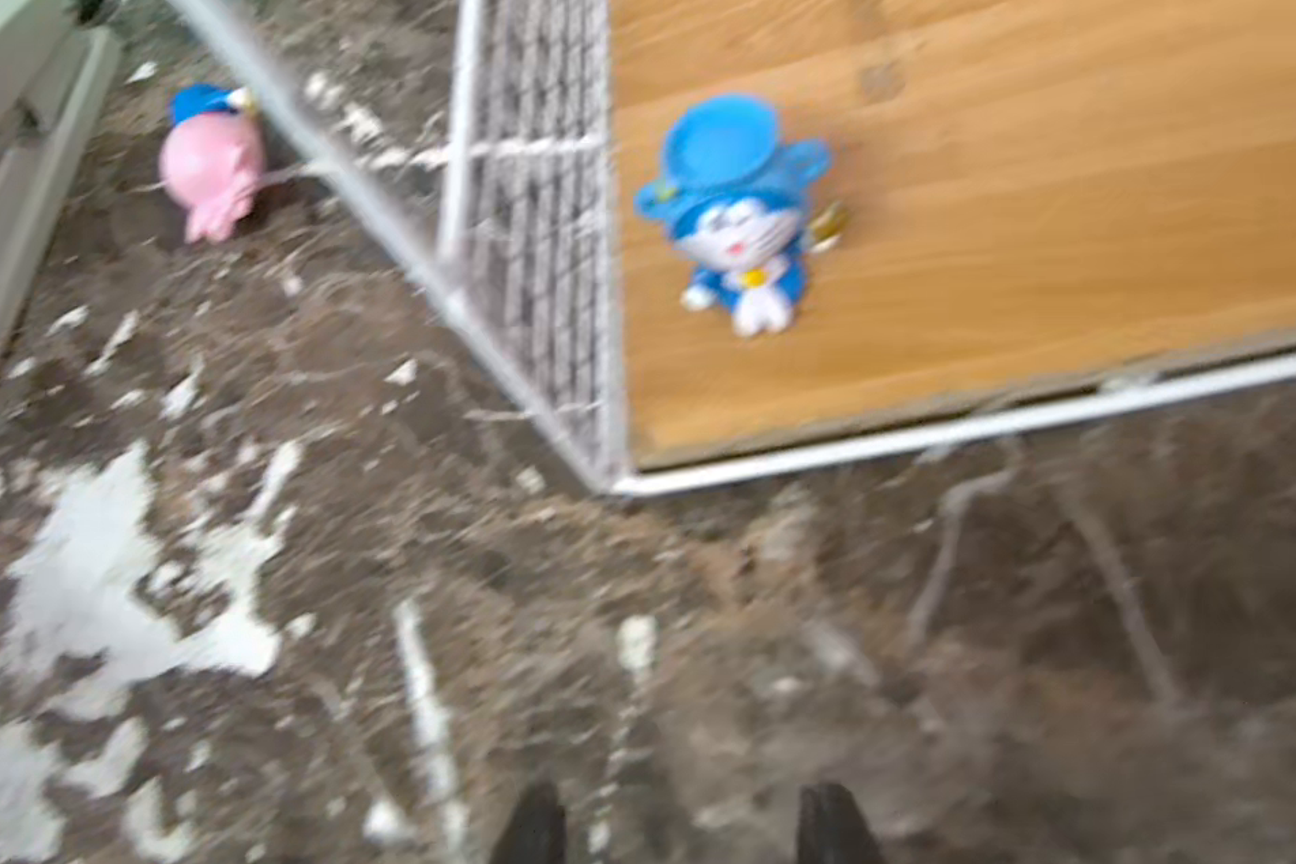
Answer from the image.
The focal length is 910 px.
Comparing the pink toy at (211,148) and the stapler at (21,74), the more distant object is the stapler.
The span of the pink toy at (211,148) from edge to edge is 3 cm.
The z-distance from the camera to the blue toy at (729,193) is 17 cm.
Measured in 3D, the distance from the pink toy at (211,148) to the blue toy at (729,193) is 18 cm.
